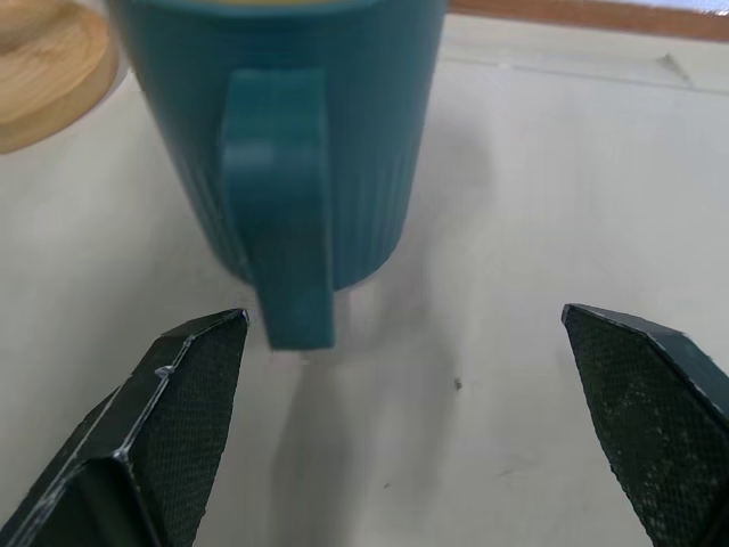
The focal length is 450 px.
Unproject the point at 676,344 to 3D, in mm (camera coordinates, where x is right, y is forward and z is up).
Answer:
(50, 71, -11)

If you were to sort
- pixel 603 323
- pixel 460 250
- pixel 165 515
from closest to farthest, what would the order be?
1. pixel 165 515
2. pixel 603 323
3. pixel 460 250

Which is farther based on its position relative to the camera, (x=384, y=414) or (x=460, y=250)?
(x=460, y=250)

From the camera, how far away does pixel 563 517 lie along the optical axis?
3.83 inches

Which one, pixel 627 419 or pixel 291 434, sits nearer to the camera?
pixel 627 419

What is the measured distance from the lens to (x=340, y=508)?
0.098 metres

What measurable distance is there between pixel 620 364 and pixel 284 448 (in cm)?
7.3

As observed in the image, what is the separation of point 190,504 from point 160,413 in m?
0.018

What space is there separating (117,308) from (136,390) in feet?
0.225

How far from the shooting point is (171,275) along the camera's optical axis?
0.129 meters

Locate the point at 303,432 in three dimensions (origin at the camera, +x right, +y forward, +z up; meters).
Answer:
(-0.013, 0.106, -0.038)

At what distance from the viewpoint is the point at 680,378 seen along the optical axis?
6.5cm

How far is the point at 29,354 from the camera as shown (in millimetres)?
115

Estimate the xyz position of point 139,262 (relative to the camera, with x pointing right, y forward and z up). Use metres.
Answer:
(-0.065, 0.132, 0.003)

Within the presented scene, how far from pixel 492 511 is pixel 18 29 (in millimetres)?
236

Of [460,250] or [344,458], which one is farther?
[460,250]

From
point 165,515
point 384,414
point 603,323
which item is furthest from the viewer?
point 384,414

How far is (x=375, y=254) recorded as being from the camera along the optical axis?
132mm

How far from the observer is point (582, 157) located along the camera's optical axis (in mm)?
171

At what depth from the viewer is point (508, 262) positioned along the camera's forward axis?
0.138 meters

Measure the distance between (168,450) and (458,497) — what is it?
2.61 inches

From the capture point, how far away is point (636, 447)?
0.074 m

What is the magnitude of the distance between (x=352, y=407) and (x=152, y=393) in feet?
0.188
